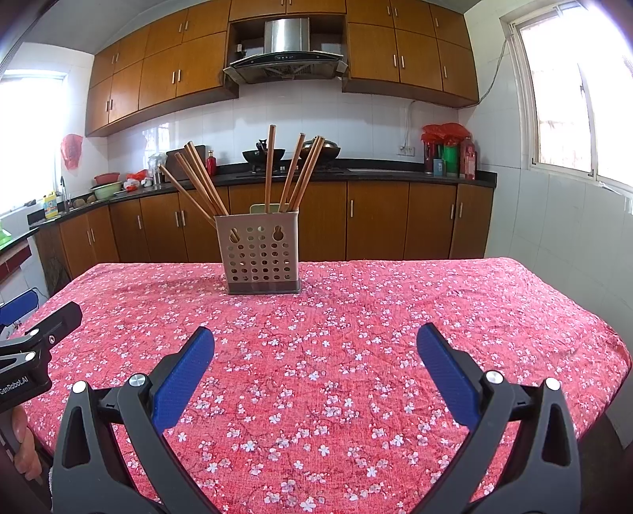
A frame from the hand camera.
Would a 0.2 metres gap between the fingers be too small for the grey perforated utensil holder at pixel (260, 263)? Reply YES or NO.
NO
Up or down in the image: which way must the red floral cloth at pixel (317, 407) move to reach the grey perforated utensil holder at pixel (260, 263)?
up
to bring the red floral cloth at pixel (317, 407) to the grey perforated utensil holder at pixel (260, 263), closer to camera or farther from camera?
farther
